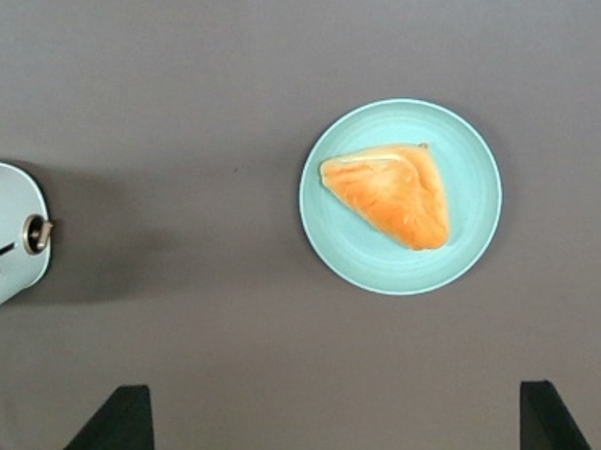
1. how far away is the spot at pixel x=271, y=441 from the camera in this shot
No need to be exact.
0.73 metres
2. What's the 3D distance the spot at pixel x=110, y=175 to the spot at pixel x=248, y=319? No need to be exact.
0.21 metres
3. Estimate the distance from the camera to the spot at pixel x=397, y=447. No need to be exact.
0.71 metres
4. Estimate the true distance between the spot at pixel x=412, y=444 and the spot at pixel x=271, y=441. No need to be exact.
0.16 metres
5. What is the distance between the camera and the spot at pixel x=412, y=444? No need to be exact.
0.71 metres
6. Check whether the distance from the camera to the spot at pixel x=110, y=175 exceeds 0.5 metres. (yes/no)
Yes
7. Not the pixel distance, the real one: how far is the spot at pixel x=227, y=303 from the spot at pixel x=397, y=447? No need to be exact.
0.25 metres
